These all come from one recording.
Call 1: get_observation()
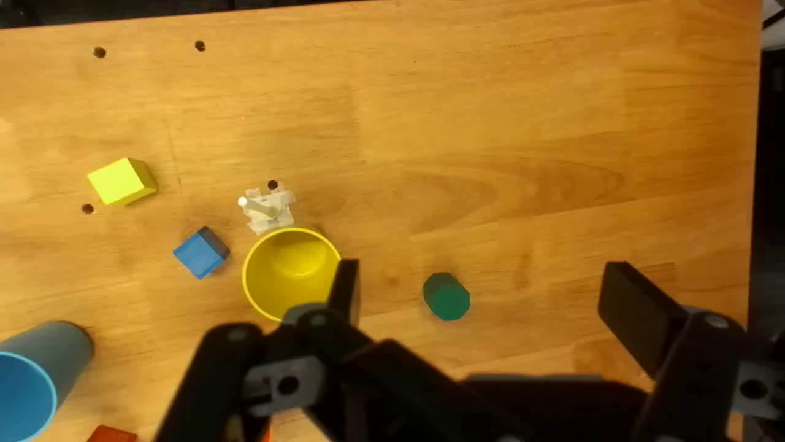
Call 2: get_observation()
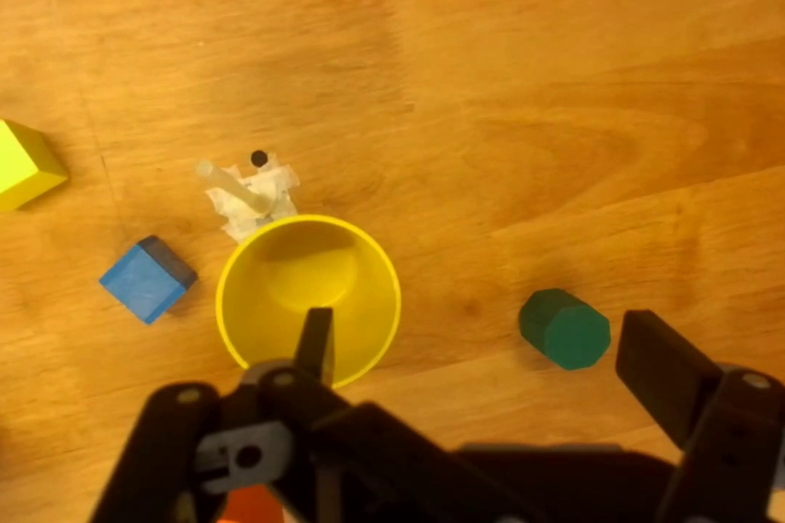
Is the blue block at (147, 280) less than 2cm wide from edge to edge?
No.
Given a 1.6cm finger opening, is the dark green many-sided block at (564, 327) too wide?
Yes.
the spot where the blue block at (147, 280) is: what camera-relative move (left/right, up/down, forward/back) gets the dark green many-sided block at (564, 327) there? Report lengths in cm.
21.8cm to the left, 2.6cm up, 2.1cm back.
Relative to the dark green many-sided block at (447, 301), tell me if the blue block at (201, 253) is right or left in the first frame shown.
Left.
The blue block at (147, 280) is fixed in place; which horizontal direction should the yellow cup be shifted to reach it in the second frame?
Left.
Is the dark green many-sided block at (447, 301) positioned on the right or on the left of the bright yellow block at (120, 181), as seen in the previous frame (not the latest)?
Right.
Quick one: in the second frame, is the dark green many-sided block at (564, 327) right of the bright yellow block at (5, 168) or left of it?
Right.
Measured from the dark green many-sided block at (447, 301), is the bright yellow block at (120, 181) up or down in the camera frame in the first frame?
Up.
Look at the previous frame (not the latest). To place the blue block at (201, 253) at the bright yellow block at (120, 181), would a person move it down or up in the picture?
Up.
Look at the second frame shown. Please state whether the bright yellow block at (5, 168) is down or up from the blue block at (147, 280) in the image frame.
Up.
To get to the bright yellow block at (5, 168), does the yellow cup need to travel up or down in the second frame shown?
Up.
